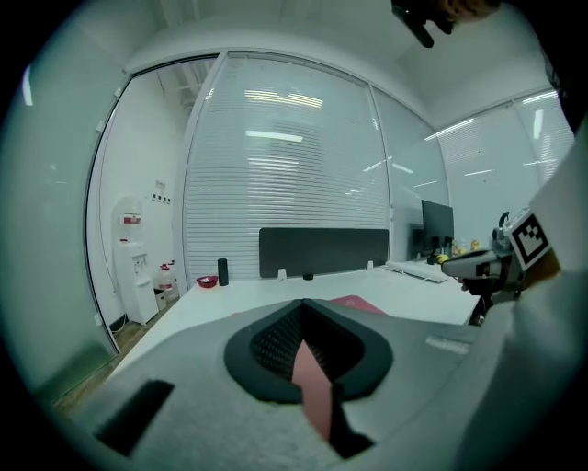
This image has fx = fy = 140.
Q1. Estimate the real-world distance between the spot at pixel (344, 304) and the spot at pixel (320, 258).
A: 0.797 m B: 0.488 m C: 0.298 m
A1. C

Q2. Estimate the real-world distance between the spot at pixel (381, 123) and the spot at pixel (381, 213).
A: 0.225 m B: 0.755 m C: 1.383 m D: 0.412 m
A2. B

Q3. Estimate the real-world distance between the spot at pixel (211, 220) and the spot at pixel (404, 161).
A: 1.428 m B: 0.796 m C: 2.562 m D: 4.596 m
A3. A

